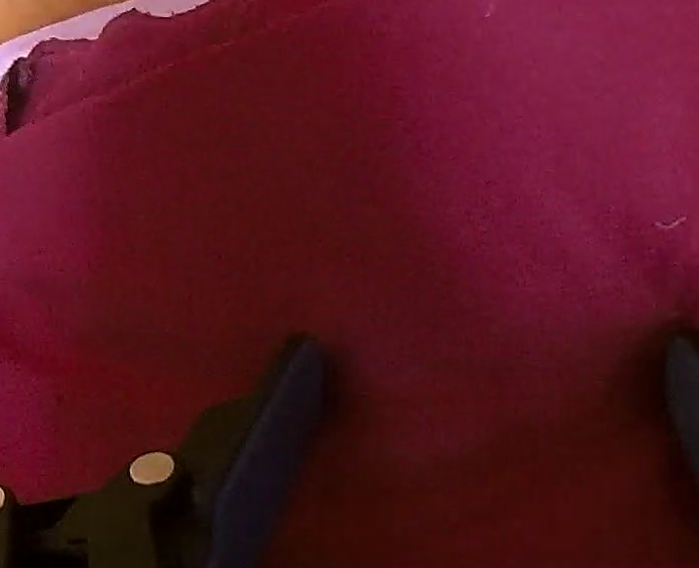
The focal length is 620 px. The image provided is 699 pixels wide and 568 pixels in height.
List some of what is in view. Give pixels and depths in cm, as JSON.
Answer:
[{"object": "cloth", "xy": [441, 145], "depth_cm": 12.9}]

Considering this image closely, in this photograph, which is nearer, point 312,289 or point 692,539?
point 692,539

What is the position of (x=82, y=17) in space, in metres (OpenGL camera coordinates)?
(-0.175, 0.154, -0.340)

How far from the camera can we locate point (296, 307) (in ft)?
0.432

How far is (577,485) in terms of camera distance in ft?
0.322

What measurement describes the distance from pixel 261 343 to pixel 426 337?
0.117 ft

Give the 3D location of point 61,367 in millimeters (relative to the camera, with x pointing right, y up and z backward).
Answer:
(-76, -24, -150)

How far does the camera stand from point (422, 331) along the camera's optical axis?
4.71 inches

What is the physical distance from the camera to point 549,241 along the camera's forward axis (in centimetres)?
11.5

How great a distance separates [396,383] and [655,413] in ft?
0.157

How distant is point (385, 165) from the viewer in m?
0.132

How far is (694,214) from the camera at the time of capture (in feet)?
0.340

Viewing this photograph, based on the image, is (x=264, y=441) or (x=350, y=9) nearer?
(x=264, y=441)

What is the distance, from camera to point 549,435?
4.11 inches

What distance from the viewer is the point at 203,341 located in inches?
5.41

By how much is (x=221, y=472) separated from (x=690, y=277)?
86 millimetres

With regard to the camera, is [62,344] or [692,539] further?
[62,344]

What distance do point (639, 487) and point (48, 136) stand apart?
0.183m
